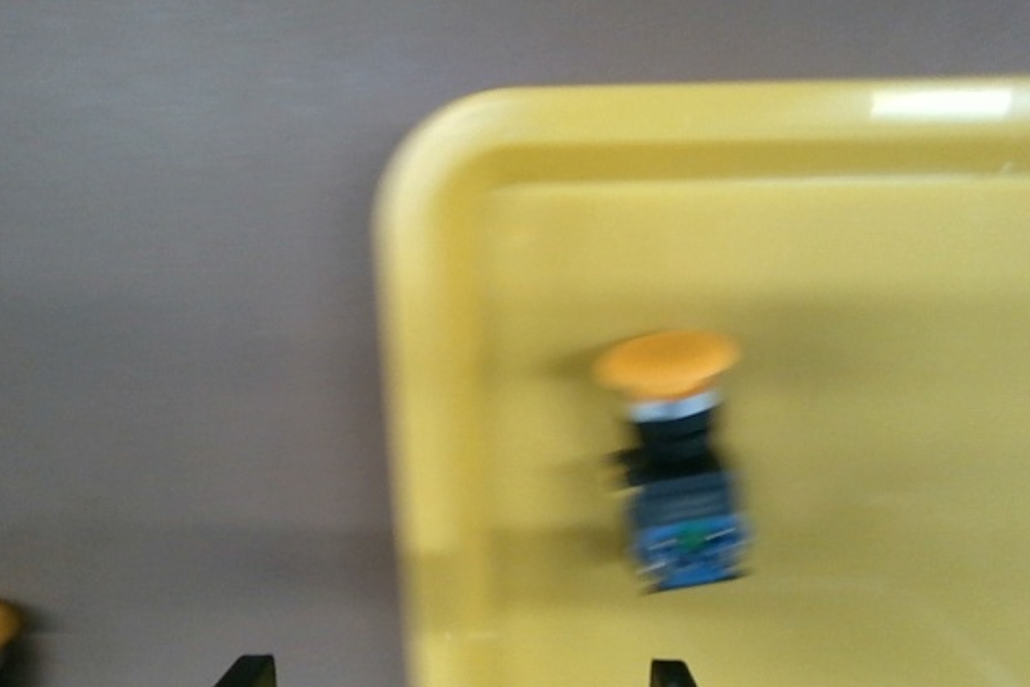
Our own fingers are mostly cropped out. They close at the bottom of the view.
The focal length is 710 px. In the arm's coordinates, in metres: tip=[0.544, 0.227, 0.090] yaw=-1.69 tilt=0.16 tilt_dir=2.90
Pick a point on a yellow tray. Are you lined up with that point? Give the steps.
Yellow tray: at (889, 239)
Where the gripper would land: (488, 522)
Error right in the image ≈ 0.128 m
Error up in the image ≈ 0.097 m
Image right, in the arm's axes = (cos(yaw), sin(yaw)) = (cos(-1.69), sin(-1.69)) = (-0.119, -0.993)
Image up, in the arm's axes = (-sin(yaw), cos(yaw)) = (0.993, -0.119)
Move = error right × image right + error up × image up = 0.128 × (-0.119, -0.993) + 0.097 × (0.993, -0.119) = (0.081, -0.139) m
Goal = tip + move = (0.544, 0.227) + (0.081, -0.139) = (0.625, 0.088) m
Distance to move = √(0.081² + (-0.139)²) = 0.161 m
Lined up (within 0.02 m)? 0.161 ≥ 0.02, so no
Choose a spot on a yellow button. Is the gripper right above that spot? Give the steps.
Yellow button: at (665, 366)
Where the gripper would land: (488, 522)
Error right in the image ≈ 0.054 m
Error up in the image ≈ 0.062 m
Image right, in the arm's axes = (cos(yaw), sin(yaw)) = (cos(-1.69), sin(-1.69)) = (-0.119, -0.993)
Image up, in the arm's axes = (-sin(yaw), cos(yaw)) = (0.993, -0.119)
Move = error right × image right + error up × image up = 0.054 × (-0.119, -0.993) + 0.062 × (0.993, -0.119) = (0.055, -0.061) m
Goal = tip + move = (0.544, 0.227) + (0.055, -0.061) = (0.599, 0.166) m
Distance to move = √(0.055² + (-0.061)²) = 0.082 m
Lined up (within 0.02 m)? 0.082 ≥ 0.02, so no
